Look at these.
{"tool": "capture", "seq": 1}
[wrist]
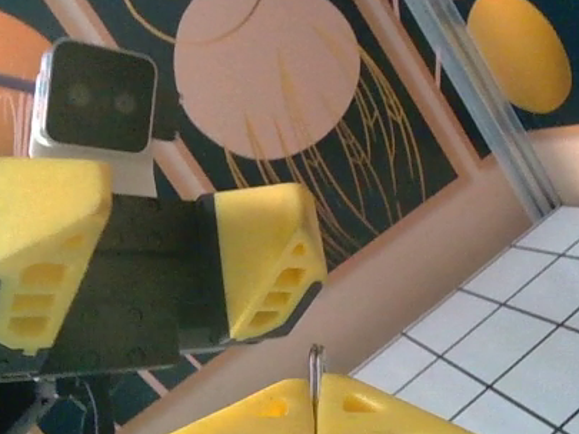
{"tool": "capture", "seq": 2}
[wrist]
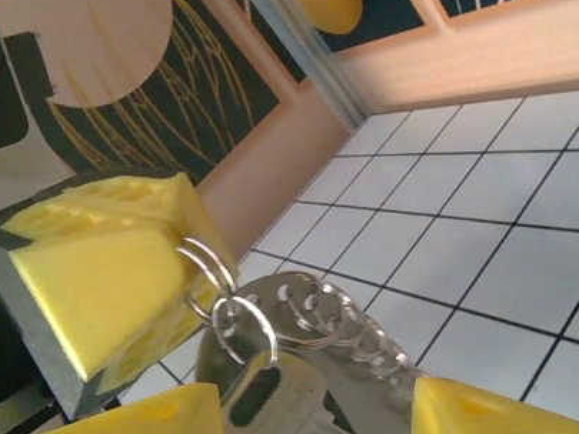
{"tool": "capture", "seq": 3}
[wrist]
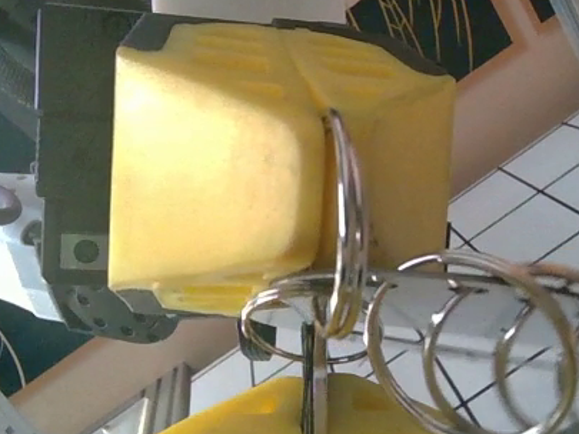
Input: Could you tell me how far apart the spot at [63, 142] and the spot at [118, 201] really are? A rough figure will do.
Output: 0.06 metres
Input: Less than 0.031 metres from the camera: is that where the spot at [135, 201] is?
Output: no
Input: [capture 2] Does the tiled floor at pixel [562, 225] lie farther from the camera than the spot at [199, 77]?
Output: no
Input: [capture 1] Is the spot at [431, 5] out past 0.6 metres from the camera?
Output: yes
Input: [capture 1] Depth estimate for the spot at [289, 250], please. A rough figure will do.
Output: 0.18 metres
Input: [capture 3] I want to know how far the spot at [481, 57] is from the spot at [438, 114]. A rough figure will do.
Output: 0.72 metres
